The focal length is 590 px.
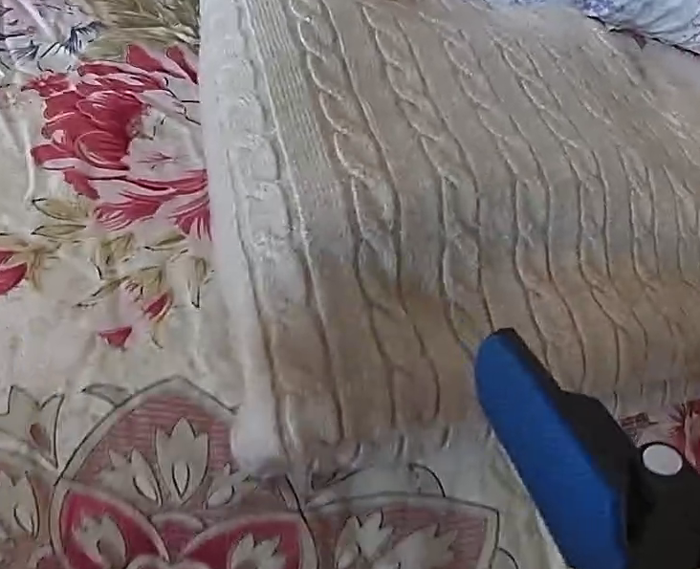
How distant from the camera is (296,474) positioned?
169 millimetres

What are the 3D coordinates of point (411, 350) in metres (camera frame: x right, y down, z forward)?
(0.016, 0.018, 0.155)

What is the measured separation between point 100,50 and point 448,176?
0.17 meters

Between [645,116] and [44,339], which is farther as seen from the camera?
[645,116]

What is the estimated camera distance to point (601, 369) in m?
0.17

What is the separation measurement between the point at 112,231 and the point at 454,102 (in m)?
0.13

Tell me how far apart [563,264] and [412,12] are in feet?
0.39

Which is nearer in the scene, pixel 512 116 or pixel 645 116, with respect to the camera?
pixel 512 116

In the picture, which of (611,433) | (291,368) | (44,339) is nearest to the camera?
(611,433)

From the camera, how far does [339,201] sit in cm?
15.9

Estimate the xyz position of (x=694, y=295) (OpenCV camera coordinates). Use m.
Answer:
(0.133, 0.010, 0.199)

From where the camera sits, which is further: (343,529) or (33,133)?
(33,133)

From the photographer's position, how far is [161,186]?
209 mm

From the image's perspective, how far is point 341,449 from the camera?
14.5 cm

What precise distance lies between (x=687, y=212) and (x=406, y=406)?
0.15 metres

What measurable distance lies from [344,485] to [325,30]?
0.15m

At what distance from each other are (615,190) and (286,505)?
15.3 centimetres

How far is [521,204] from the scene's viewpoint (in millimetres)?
182

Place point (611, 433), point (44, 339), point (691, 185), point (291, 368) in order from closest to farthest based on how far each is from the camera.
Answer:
point (611, 433), point (291, 368), point (44, 339), point (691, 185)

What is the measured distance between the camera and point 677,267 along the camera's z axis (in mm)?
206

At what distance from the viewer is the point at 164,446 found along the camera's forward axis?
0.527ft

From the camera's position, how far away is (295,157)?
162 mm

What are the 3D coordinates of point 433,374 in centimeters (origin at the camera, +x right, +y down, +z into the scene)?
(2.2, 2.4, 15.4)
